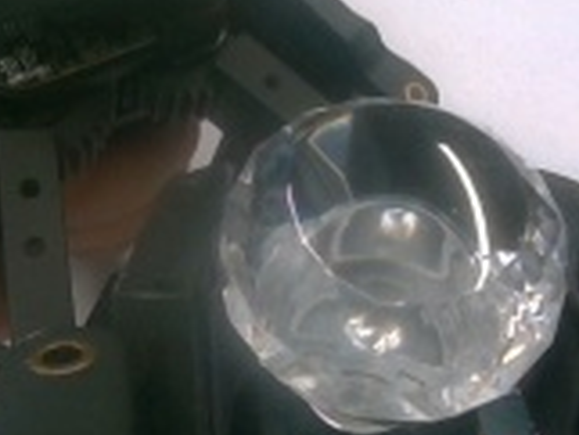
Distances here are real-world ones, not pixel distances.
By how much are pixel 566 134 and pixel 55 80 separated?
22.9 cm

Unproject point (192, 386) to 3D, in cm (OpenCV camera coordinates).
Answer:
(-0.9, 1.6, 7.5)

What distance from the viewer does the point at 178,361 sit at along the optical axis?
0.245ft

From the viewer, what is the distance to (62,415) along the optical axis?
0.212 ft

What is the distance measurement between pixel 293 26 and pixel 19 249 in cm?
6.5

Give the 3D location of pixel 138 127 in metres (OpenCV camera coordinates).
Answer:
(-0.032, -0.019, 0.165)

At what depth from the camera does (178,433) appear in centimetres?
7.6

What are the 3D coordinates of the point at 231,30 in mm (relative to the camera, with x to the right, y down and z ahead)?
(-11, -37, 153)

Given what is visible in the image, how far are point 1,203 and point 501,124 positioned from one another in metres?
0.223

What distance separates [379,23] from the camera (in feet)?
1.165

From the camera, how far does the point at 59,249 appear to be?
131 millimetres

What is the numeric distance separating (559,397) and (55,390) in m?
0.053

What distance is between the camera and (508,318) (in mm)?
76

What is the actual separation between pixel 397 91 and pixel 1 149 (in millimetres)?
75

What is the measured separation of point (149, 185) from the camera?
0.181 meters

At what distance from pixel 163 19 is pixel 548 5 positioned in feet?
0.931

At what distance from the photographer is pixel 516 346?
0.076m

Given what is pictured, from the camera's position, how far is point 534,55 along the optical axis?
0.342 metres
